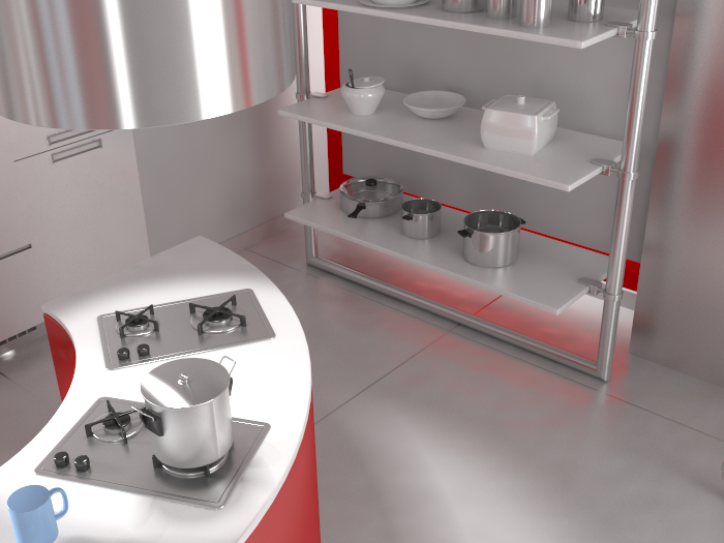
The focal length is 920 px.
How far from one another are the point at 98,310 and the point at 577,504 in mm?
1731

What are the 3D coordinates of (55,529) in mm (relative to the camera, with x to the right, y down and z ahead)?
(-603, 506, 1786)

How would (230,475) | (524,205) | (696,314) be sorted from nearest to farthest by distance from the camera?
(230,475) < (696,314) < (524,205)

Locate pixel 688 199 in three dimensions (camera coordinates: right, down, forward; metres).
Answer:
(1.25, -0.28, 3.55)

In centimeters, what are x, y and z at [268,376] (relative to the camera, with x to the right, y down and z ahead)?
(-24, 27, 232)

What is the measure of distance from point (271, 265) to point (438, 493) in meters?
1.93

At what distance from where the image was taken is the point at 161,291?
2.73 metres

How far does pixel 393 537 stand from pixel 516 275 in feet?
4.10

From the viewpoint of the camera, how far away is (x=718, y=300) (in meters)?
3.62

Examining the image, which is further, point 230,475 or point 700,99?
point 700,99

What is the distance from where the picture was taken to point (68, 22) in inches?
62.3

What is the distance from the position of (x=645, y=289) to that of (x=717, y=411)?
559 millimetres

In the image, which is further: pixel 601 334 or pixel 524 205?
pixel 524 205

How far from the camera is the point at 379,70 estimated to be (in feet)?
14.5

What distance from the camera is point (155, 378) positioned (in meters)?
1.96

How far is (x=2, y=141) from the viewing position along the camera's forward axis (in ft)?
12.2

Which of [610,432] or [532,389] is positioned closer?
[610,432]

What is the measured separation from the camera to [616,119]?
3699 millimetres

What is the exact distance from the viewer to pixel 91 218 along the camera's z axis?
13.7 ft

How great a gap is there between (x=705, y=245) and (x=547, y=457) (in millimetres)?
1034

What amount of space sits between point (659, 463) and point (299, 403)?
1707 mm

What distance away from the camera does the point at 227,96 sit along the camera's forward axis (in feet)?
5.65

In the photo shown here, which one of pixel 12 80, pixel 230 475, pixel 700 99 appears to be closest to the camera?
pixel 12 80
